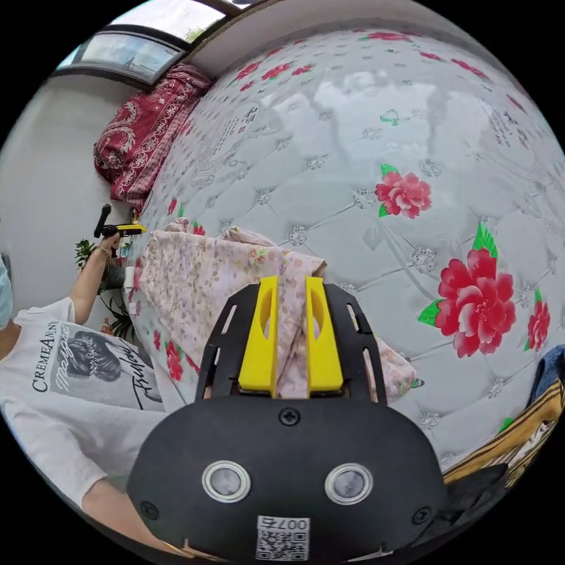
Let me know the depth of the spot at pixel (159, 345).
516 mm
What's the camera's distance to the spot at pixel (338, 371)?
62 mm
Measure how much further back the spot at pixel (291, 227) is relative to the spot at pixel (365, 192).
59 mm
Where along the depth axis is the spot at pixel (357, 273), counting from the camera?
217 mm
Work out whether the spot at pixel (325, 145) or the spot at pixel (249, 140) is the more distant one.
the spot at pixel (249, 140)
